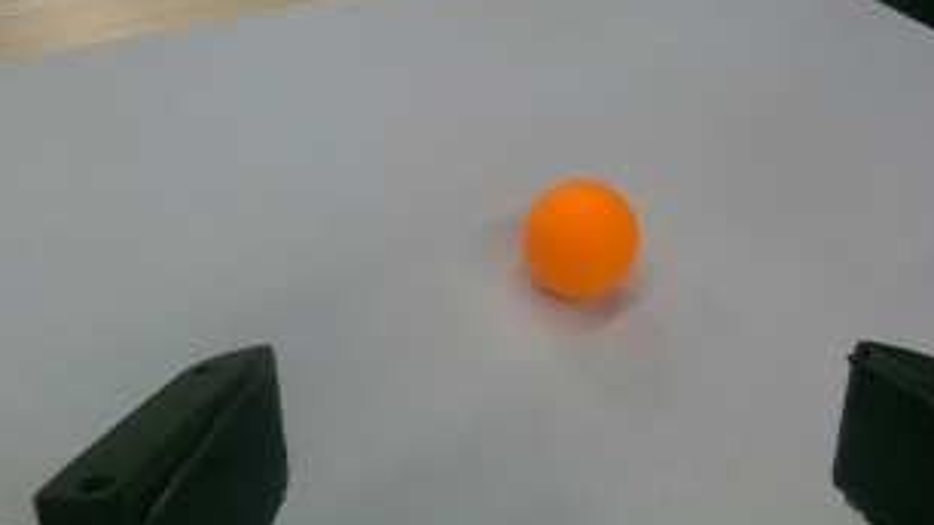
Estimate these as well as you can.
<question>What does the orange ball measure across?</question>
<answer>3.8 cm</answer>
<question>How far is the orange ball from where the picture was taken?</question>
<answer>21.2 cm</answer>
